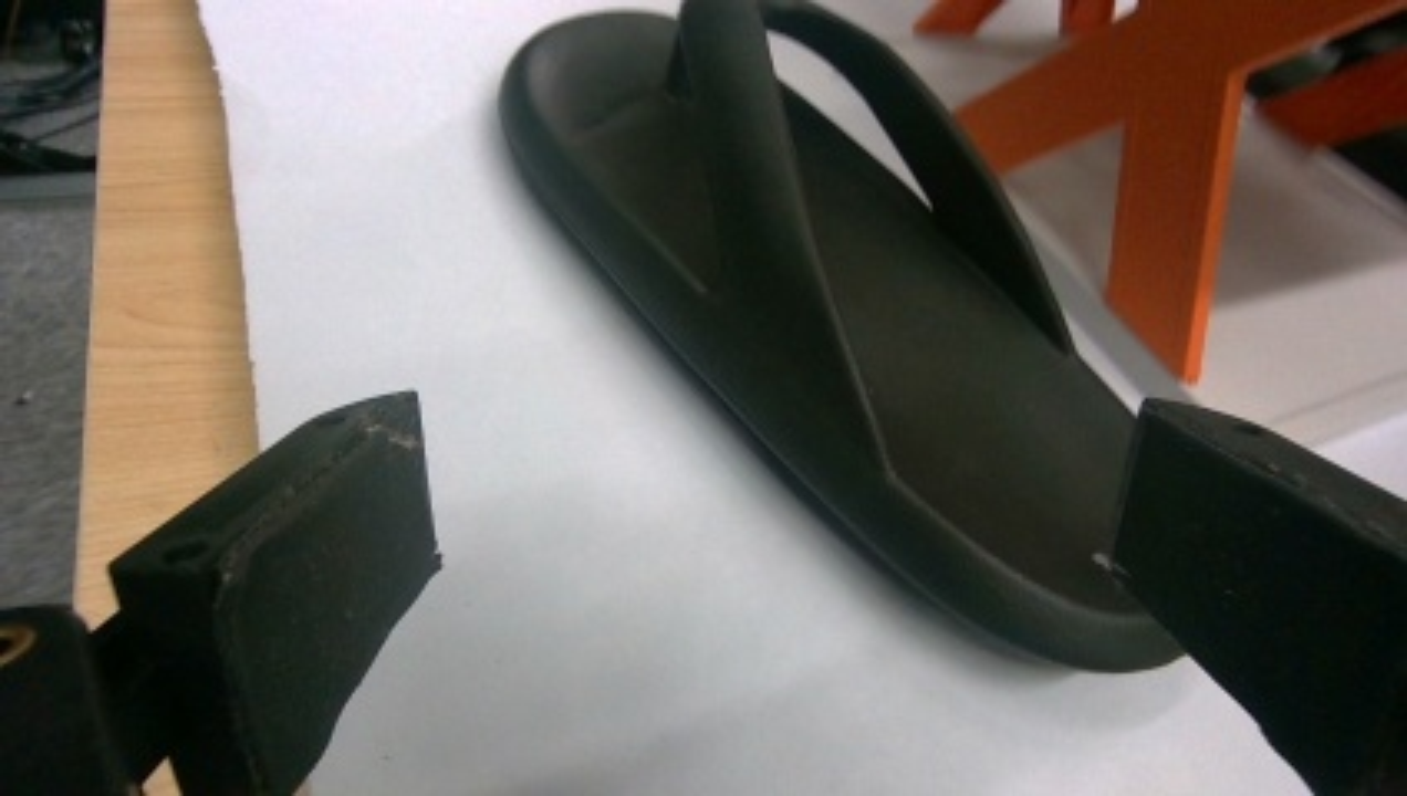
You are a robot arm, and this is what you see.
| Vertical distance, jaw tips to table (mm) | 71 |
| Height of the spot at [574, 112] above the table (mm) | 25 |
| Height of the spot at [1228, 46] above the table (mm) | 88 |
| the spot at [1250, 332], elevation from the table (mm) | 0 |
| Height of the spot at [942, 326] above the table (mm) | 24 |
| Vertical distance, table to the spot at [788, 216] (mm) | 59 |
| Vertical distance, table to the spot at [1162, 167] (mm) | 55 |
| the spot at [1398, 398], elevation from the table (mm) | 0 |
